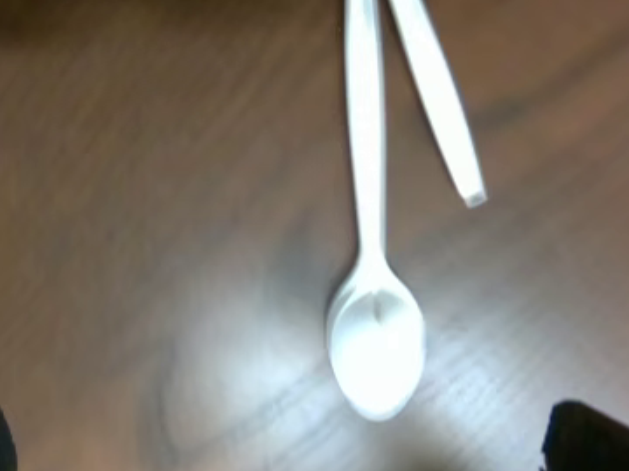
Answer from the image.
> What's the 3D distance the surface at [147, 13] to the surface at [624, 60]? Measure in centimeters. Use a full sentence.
In the real scene, the surface at [147, 13] and the surface at [624, 60] are separated by 16.8 centimeters, point to point.
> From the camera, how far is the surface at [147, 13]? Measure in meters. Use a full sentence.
The camera is separated from the surface at [147, 13] by 0.188 meters.
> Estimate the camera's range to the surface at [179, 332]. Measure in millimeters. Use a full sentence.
The camera sees the surface at [179, 332] at a depth of 218 millimeters.
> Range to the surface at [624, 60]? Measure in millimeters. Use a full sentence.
The estimated depth of the surface at [624, 60] from the camera is 210 millimeters.
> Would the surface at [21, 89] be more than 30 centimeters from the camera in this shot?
no
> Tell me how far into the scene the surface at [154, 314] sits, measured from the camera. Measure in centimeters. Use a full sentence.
The depth of the surface at [154, 314] is 21.5 centimeters.
